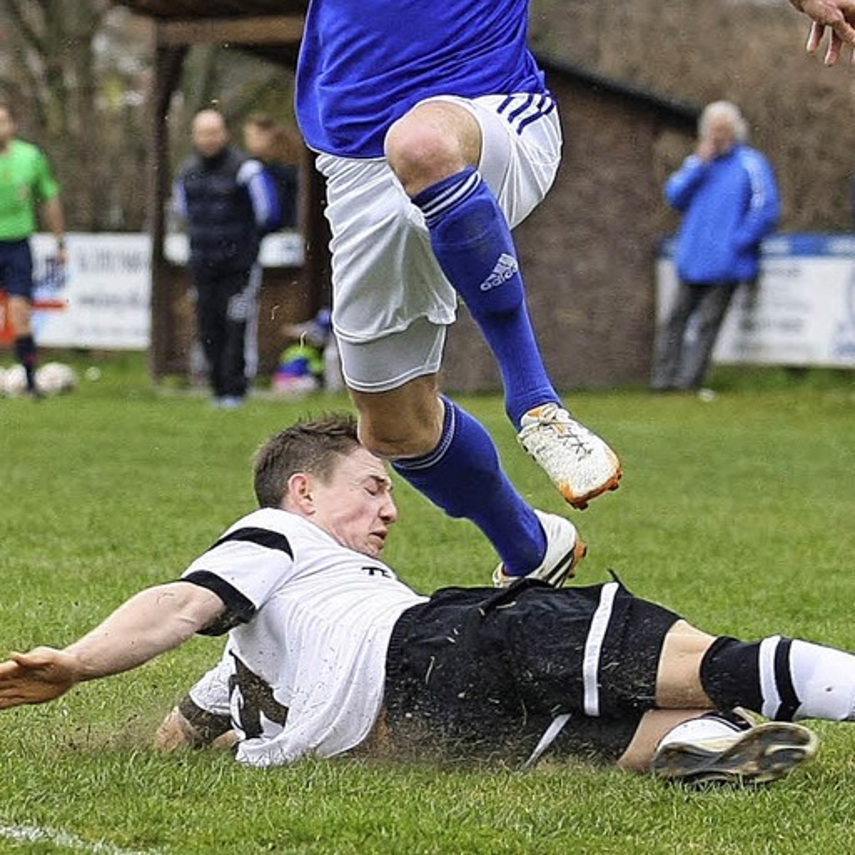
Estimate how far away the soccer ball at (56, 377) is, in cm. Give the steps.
Edges: (36, 379), (76, 379)
Real span ≈ 33.7 cm
Span in the image = 76 - 36 = 40 px
Focal length ≈ 2240 px
Depth = focal length * real span / span in the image = 2240 * 33.7 / 40 = 1887.2 cm
